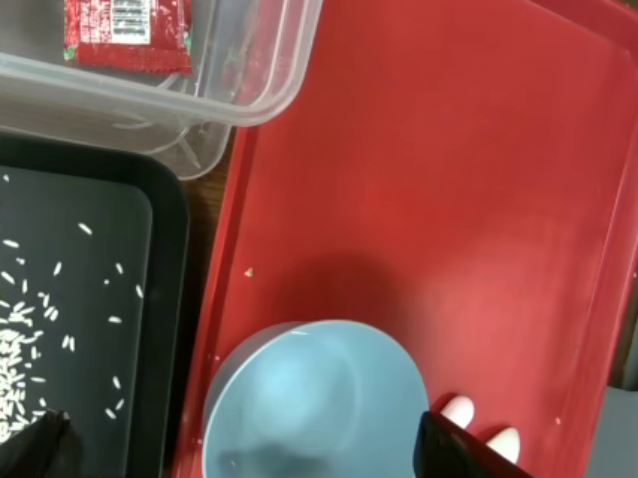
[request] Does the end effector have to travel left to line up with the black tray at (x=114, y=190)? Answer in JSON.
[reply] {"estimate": true}
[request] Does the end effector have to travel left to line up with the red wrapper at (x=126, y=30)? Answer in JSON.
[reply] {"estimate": true}
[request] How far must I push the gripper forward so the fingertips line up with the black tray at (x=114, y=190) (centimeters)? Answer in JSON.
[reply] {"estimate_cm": 15.1}
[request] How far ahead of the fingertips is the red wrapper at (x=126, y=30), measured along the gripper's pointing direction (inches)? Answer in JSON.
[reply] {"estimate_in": 6.5}
